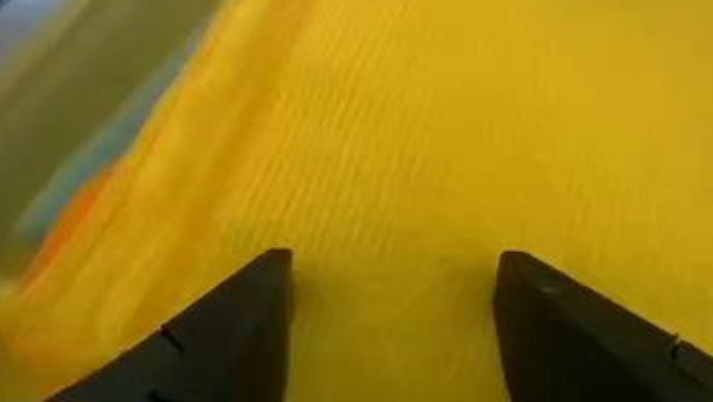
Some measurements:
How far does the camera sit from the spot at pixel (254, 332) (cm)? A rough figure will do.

8

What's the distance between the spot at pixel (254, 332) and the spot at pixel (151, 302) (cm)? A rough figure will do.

4

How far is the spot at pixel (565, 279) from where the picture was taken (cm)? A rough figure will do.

9

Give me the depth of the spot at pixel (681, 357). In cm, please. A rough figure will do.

7

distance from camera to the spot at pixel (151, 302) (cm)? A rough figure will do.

11

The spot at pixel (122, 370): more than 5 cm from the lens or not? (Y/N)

Y.

